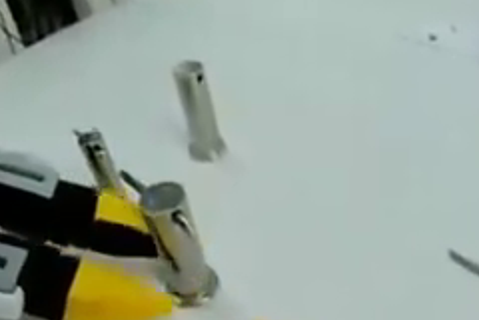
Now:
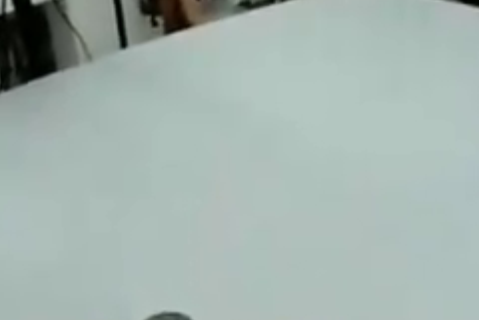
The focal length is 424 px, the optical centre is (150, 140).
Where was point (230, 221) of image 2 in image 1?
[227, 68]
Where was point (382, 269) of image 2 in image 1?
[322, 77]
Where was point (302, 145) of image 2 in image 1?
[273, 27]
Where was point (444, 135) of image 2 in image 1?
[377, 11]
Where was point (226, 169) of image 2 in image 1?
[223, 45]
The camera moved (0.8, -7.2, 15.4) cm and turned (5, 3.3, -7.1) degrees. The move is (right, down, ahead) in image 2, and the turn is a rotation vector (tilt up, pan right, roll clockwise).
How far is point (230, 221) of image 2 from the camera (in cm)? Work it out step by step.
Match in image 1: (227, 68)
Lens distortion: small
With the camera's turn undone = (227, 68) rotated by (-5, -3.3, 7.1) degrees = (207, 114)
Shift in y = 114 − 221 = -107 px
Pixels from centre = 114 − 140 = -26 px
Depth = (focal length × move down − pixels from centre × move ahead) ÷ shift = (424 × (-7.2) − (-26) × 15.4) ÷ (-107) = (-3052.8 − (-400.4)) ÷ (-107) = -2652.4 ÷ (-107) = 24.8 cm
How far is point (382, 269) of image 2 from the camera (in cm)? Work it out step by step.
Match in image 1: (322, 77)
Lens distortion: too large to triangulate
Depth ≈ 18.7 cm
